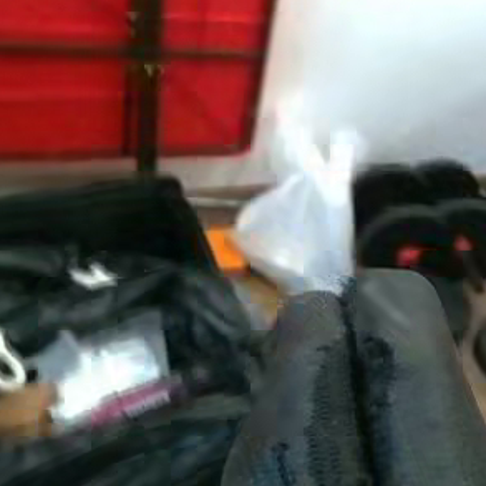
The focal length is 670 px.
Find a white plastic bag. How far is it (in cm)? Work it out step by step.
Location: (294, 231)
Edges: (248, 205), (352, 212)
Apparent size = √((352 - 248)² + (212 - 205)²) = 104 px
Real size ≈ 20.8 cm
Distance from the camera = focal length · real size / apparent size = 670 · 20.8 / 104 = 134.0 cm
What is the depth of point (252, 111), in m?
1.323
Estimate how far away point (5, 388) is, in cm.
88.9
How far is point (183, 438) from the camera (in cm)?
85.9
